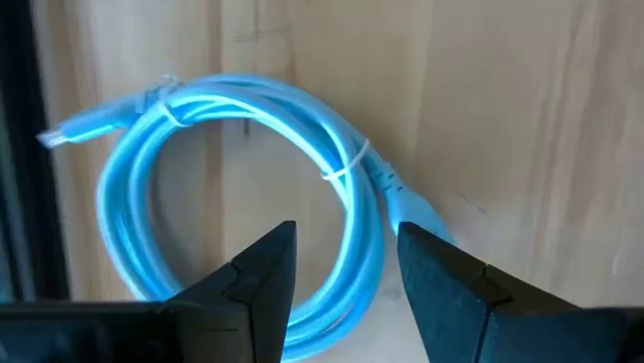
**Between the spot at (330, 142) and the spot at (361, 88), how far is it in cm? Format: JSON**
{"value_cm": 2.8}

**Which lies at a shorter distance from the camera: the spot at (510, 18) or the spot at (86, 160)? Format: JSON**
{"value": "spot at (510, 18)"}

**Estimate the camera's range to the spot at (337, 232). (Unit: cm) Format: JSON**
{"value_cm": 15.4}

**Can you tell me which is farther away, the spot at (199, 190) or the spot at (495, 101)? Format: JSON**
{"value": "spot at (199, 190)"}

**Tell me if the spot at (330, 142) is beyond 10 cm from the camera. Format: JSON**
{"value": true}

**How far does the camera sit from the spot at (361, 88) in cm? Format: JSON**
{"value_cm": 13.7}

